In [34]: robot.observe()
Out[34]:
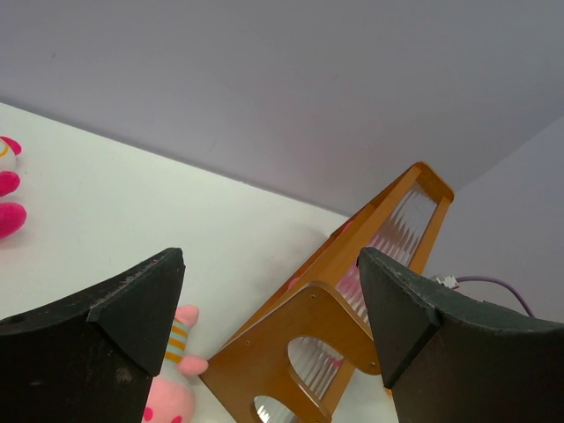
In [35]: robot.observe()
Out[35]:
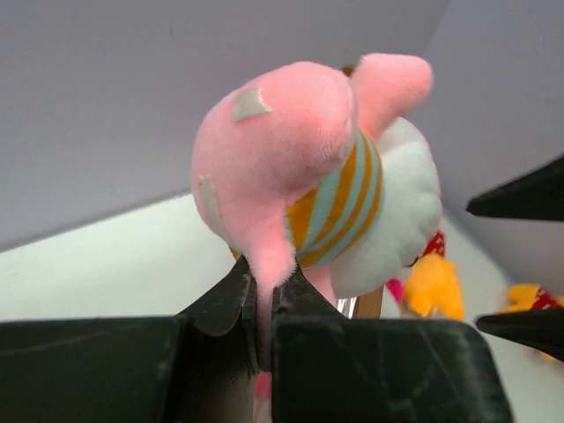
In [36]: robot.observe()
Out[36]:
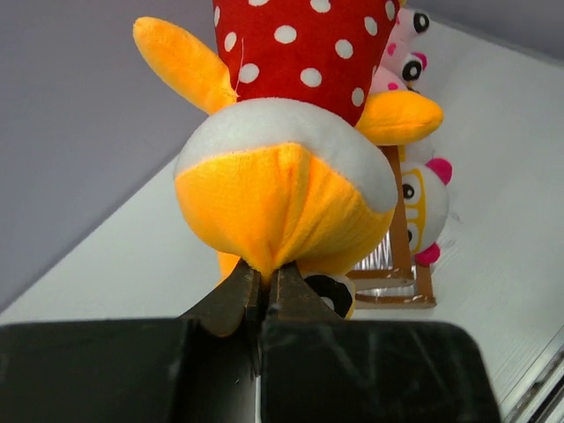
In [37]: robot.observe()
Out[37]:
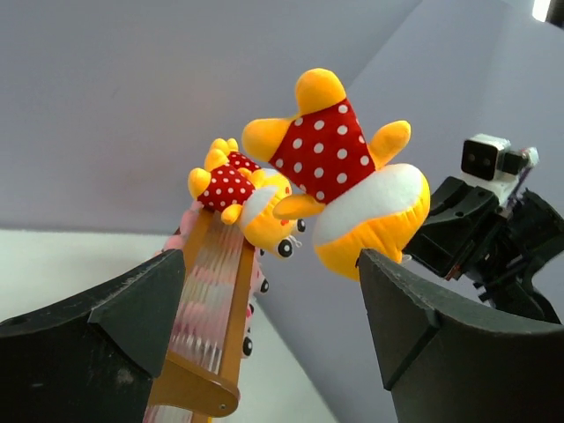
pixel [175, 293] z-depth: 14.0 centimetres
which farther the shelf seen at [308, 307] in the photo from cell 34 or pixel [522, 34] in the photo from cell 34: pixel [522, 34] in the photo from cell 34
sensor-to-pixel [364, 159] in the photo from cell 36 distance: 12.1 centimetres
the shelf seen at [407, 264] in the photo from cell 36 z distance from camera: 37.4 centimetres
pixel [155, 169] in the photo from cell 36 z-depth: 72.9 centimetres
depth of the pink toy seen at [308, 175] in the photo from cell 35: 10.5 centimetres
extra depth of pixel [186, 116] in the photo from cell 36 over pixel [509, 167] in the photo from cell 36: 15.3 centimetres
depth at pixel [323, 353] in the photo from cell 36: 3.2 centimetres
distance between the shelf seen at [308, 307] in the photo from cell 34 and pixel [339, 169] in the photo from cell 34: 55.3 centimetres
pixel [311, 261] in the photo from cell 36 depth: 12.6 centimetres
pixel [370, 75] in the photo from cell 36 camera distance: 14.8 centimetres
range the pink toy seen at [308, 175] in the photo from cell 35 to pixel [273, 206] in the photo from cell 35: 1.6 centimetres
